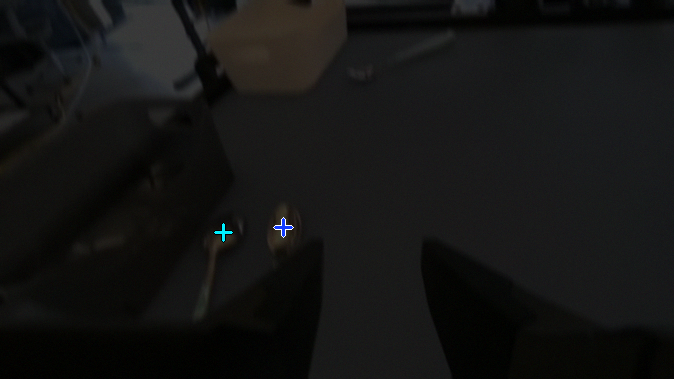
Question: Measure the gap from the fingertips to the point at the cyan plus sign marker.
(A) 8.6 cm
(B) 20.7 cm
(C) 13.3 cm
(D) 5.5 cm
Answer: B

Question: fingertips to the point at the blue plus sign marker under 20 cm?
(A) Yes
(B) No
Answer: A

